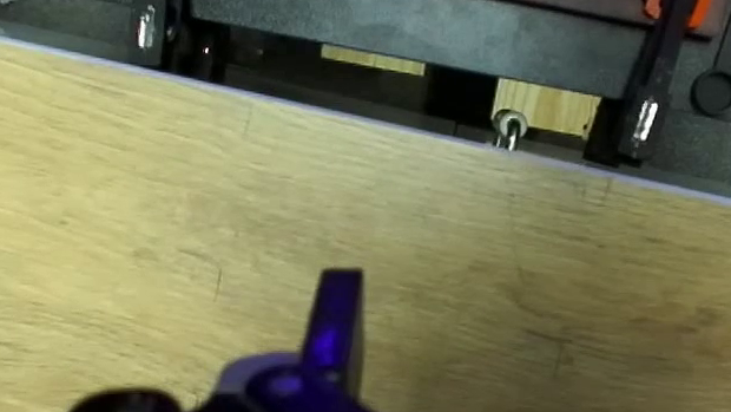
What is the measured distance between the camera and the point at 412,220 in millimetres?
379

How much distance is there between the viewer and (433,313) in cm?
38.2

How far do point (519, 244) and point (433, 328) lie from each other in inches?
2.10

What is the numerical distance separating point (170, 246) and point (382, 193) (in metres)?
0.098

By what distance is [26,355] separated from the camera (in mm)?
403

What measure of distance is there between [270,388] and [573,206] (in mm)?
278

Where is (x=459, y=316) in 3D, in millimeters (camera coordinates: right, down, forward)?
(42, 49, 380)

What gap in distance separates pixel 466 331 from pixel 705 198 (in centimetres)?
11.9

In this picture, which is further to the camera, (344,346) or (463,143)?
(463,143)

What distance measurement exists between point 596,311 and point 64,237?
0.239m

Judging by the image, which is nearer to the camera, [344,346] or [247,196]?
[344,346]

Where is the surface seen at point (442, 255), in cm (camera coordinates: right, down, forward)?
(3.4, 2.2, 37.9)

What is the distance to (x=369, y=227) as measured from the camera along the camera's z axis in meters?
0.381

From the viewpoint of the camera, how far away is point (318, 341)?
13.1 centimetres

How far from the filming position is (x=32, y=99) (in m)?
0.391

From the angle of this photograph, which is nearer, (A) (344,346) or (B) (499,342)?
(A) (344,346)

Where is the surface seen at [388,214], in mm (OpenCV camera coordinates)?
(10, 4, 380)

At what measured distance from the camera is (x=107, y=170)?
39.1cm

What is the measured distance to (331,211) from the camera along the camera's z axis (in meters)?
0.382

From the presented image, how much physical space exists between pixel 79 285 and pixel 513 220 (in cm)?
19.7

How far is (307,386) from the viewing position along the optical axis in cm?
11.6
